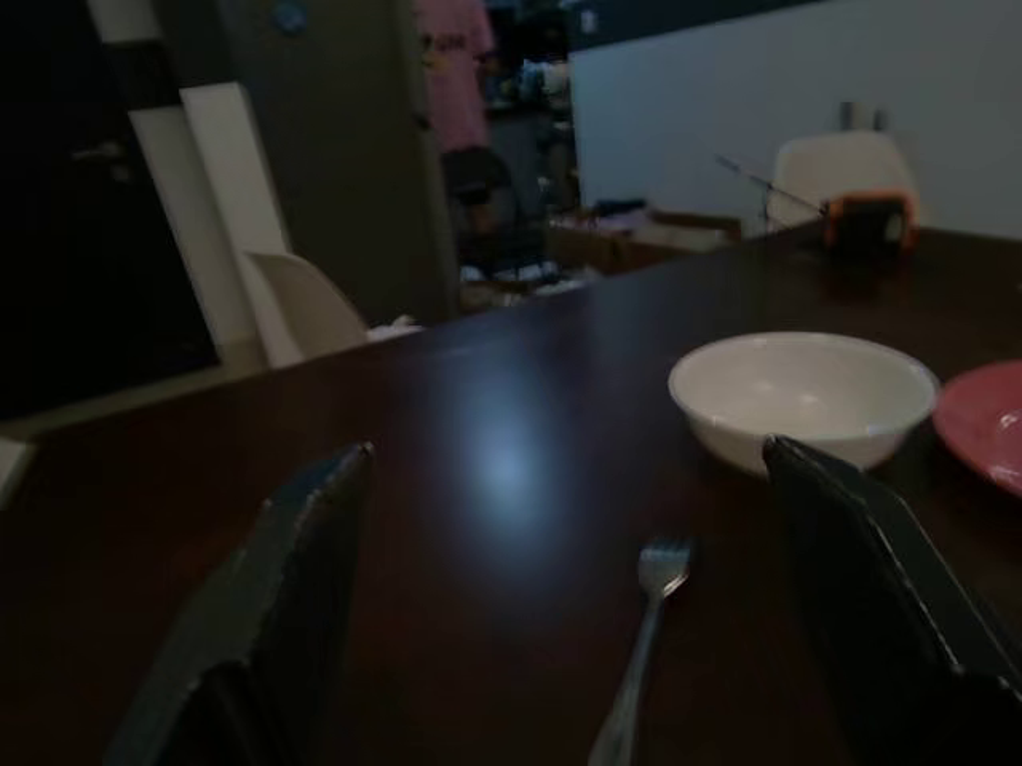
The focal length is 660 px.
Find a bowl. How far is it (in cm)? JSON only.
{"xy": [804, 396], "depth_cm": 42.6}
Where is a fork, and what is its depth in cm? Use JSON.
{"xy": [636, 663], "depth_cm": 27.3}
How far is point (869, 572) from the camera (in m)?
0.078
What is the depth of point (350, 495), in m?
0.098
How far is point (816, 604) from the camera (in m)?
0.091
